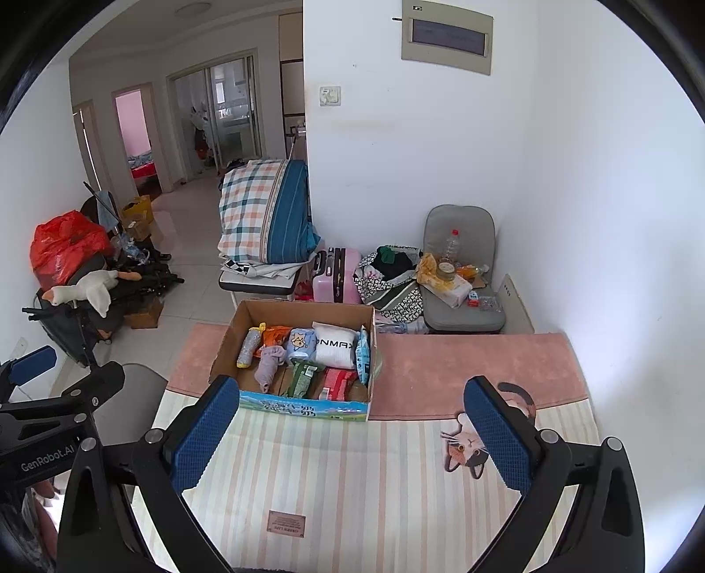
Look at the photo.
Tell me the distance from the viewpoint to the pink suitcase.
1259 mm
